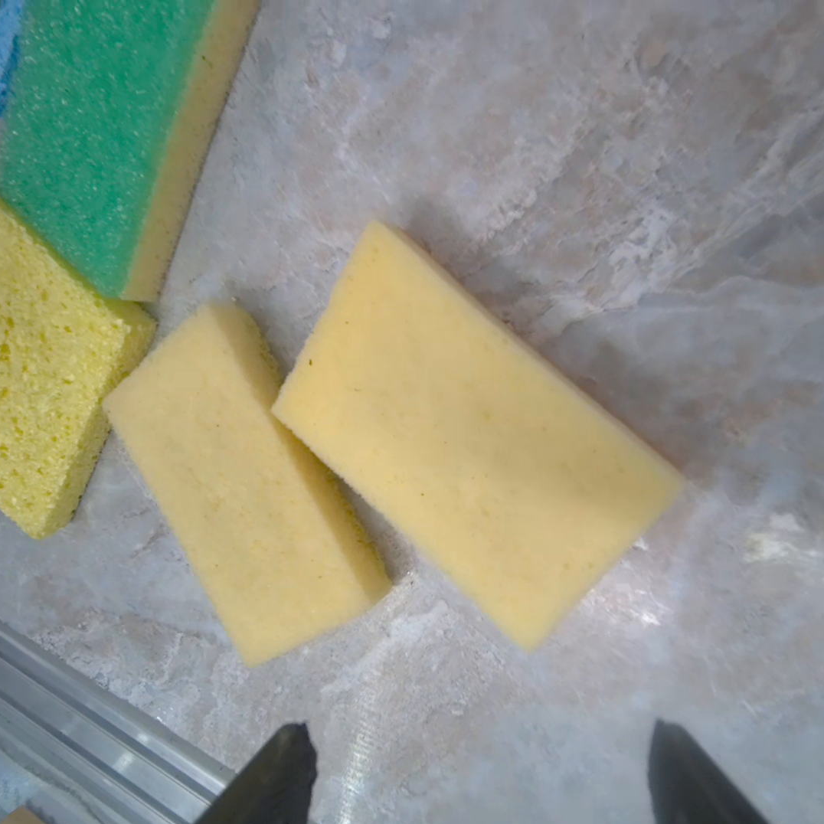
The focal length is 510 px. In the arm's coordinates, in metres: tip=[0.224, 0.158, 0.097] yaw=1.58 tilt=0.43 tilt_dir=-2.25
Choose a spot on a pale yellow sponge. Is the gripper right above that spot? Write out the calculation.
Pale yellow sponge: pixel (36, 346)
Where the gripper would land: (548, 592)
Offset right in the image ~ -0.212 m
Offset up in the image ~ 0.070 m
Image right, in the arm's axes = (cos(yaw), sin(yaw)) = (cos(1.58), sin(1.58)) = (-0.009, 1.000)
Image up, in the arm's axes = (-sin(yaw), cos(yaw)) = (-1.000, -0.009)
Move = offset right * image right + offset up * image up = -0.212 * (-0.009, 1.000) + 0.070 * (-1.000, -0.009) = (-0.068, -0.213) m
New position = tip + move = (0.224, 0.158) + (-0.068, -0.213) = (0.156, -0.055) m
Distance to move = sqrt((-0.068)**2 + (-0.213)**2) = 0.224 m
Lined up (within 0.02 m)? 0.224 >= 0.02, so no
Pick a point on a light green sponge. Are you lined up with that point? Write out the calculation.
Light green sponge: pixel (122, 81)
Where the gripper would land: (548, 592)
Offset right in the image ~ -0.144 m
Offset up in the image ~ 0.149 m
Image right, in the arm's axes = (cos(yaw), sin(yaw)) = (cos(1.58), sin(1.58)) = (-0.009, 1.000)
Image up, in the arm's axes = (-sin(yaw), cos(yaw)) = (-1.000, -0.009)
Move = offset right * image right + offset up * image up = -0.144 * (-0.009, 1.000) + 0.149 * (-1.000, -0.009) = (-0.148, -0.145) m
New position = tip + move = (0.224, 0.158) + (-0.148, -0.145) = (0.076, 0.013) m
Distance to move = sqrt((-0.148)**2 + (-0.145)**2) = 0.207 m
Lined up (within 0.02 m)? 0.207 >= 0.02, so no
